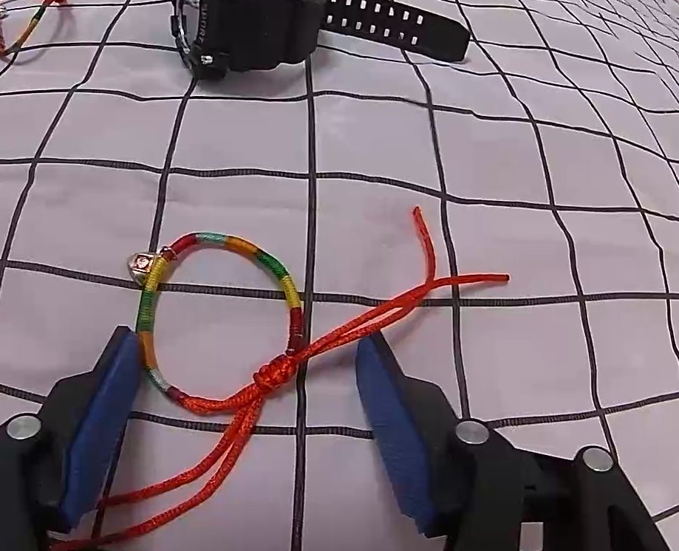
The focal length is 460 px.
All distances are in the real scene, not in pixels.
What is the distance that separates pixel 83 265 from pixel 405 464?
0.100 meters

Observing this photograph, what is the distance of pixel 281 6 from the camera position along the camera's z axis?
138 millimetres

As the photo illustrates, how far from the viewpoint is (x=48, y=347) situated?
101 mm

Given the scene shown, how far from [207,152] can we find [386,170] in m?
0.060

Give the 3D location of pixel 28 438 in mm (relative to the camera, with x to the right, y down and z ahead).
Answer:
(-53, 31, 63)

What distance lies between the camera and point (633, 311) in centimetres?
13.8

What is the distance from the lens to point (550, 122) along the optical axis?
7.07 inches

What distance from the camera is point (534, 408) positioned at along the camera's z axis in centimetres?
11.7

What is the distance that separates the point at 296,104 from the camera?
15.6 centimetres

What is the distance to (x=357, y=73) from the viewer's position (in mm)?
172

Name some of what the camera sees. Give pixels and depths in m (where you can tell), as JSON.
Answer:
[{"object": "bed", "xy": [576, 191], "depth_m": 0.161}, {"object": "rainbow bracelet", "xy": [223, 309]}]

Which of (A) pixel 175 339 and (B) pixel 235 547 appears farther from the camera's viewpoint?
(A) pixel 175 339

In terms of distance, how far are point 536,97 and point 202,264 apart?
168 mm

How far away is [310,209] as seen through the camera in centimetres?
13.5

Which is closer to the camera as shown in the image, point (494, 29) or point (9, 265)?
point (9, 265)

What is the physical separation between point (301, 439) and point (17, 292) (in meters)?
0.089

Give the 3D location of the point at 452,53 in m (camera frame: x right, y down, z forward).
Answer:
(0.058, -0.103, 0.194)

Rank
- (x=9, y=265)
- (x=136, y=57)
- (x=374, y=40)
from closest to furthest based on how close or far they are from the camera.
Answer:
(x=9, y=265) → (x=136, y=57) → (x=374, y=40)
